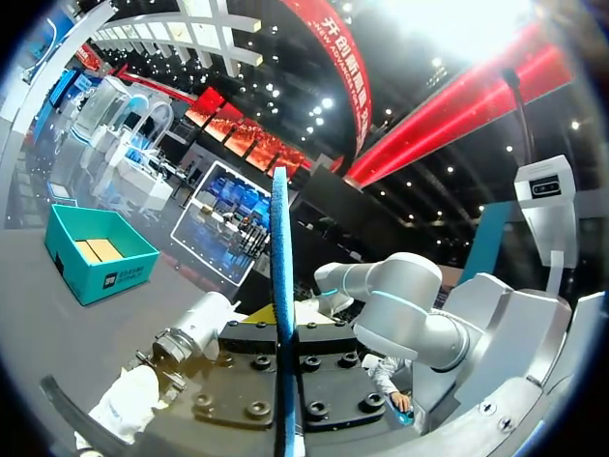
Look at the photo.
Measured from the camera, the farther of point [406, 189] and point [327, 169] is point [406, 189].
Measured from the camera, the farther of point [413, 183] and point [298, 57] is point [413, 183].
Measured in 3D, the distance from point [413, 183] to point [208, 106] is 6.90 meters.
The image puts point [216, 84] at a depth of 5.11 meters.
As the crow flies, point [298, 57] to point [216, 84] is 3.40 meters.
